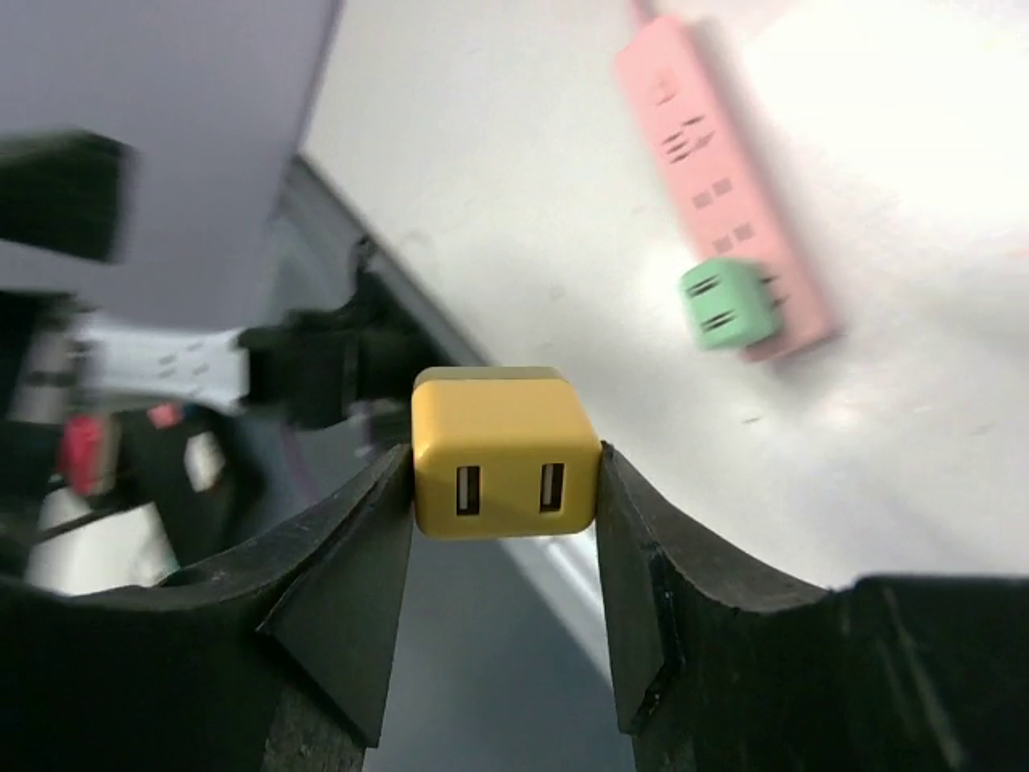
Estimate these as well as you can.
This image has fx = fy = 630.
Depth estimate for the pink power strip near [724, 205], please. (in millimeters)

About 333mm.

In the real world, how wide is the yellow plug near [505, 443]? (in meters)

About 0.039m.

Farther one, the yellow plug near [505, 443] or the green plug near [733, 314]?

The green plug.

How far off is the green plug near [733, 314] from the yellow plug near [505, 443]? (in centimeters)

About 19.2cm.

